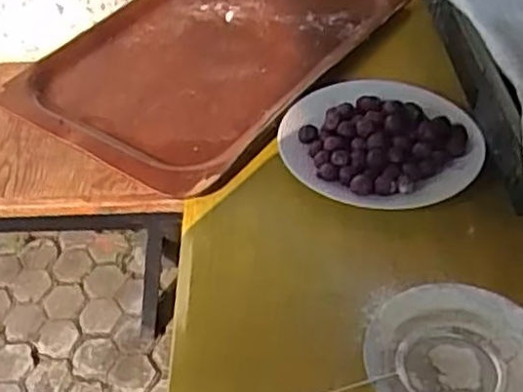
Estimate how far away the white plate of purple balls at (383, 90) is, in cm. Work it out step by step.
Endpoints: (277, 146), (486, 146)
Physical size ≈ 21.5 cm
Size in pixels = 486 - 277 = 209 px
Focal length ≈ 720 px
Depth = focal length * physical size / size in pixels = 720 * 21.5 / 209 = 74.1 cm
